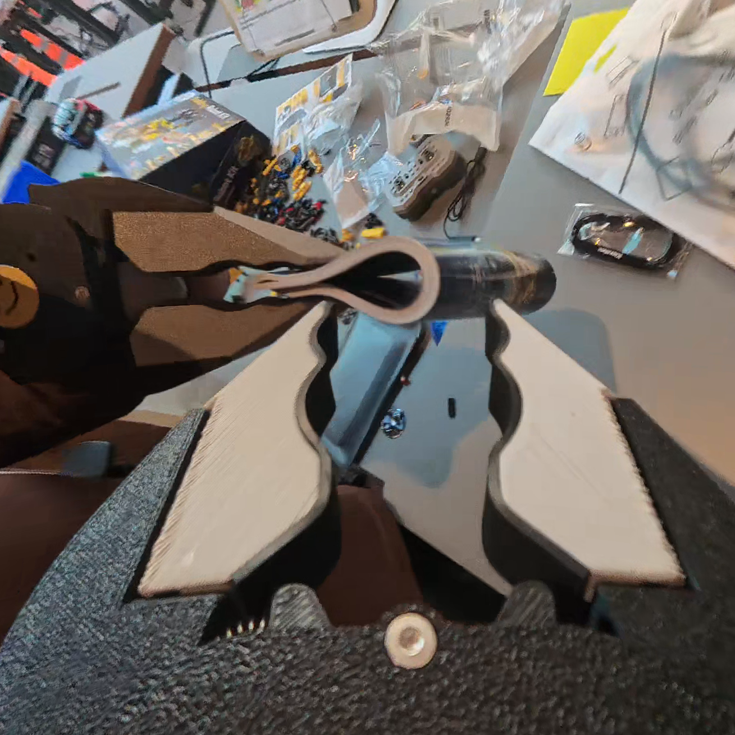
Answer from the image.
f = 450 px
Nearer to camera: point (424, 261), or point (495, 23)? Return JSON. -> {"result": "point (424, 261)"}
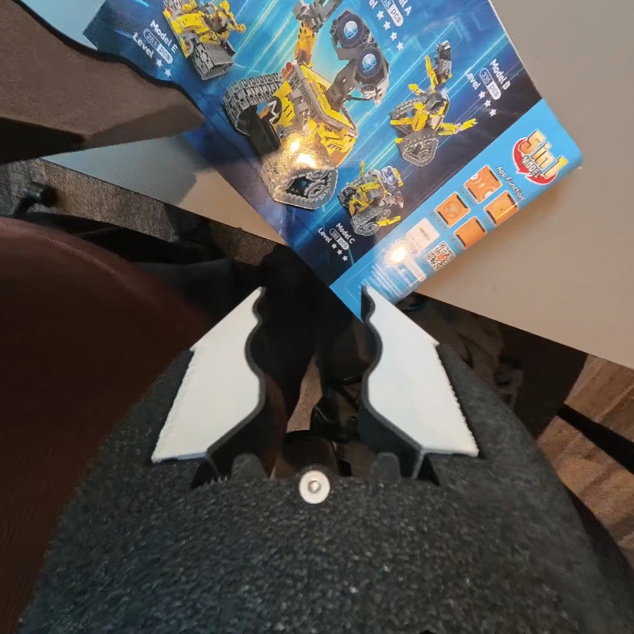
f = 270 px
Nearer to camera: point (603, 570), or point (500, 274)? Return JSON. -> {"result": "point (500, 274)"}
